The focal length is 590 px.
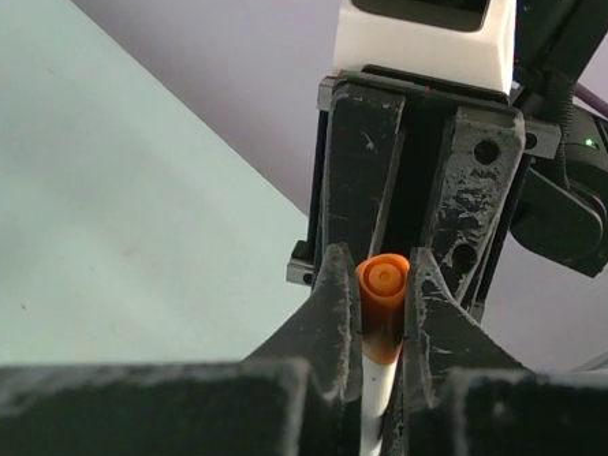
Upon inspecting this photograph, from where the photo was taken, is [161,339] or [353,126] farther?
[161,339]

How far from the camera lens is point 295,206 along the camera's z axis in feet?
2.270

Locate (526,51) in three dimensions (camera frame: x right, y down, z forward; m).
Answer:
(0.091, -0.072, 0.226)

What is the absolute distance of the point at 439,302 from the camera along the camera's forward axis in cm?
10.2

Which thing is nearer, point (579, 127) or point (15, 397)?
point (15, 397)

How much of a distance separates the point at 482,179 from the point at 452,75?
35mm

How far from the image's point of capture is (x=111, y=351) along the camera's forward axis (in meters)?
0.454

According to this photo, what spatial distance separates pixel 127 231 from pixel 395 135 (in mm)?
395

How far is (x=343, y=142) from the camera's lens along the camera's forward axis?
174mm

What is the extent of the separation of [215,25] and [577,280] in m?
0.520

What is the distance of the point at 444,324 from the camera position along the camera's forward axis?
9.2 cm

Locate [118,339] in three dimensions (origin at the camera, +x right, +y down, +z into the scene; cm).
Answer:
(-13.3, 8.1, 46.3)

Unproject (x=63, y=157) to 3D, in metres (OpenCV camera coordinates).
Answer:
(-0.198, -0.060, 0.526)

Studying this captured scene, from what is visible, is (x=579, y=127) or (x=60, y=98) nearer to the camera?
(x=579, y=127)

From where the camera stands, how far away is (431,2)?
0.160 metres

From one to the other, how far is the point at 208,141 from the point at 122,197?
0.484 ft

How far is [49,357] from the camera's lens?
1.396 feet

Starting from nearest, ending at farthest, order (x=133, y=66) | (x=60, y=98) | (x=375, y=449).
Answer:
(x=375, y=449)
(x=60, y=98)
(x=133, y=66)

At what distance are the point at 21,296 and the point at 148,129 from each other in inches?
9.05

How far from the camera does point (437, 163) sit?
172mm

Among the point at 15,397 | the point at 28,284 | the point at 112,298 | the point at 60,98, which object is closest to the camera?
the point at 15,397

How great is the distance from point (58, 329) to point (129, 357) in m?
0.052

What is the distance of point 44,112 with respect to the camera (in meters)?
0.541
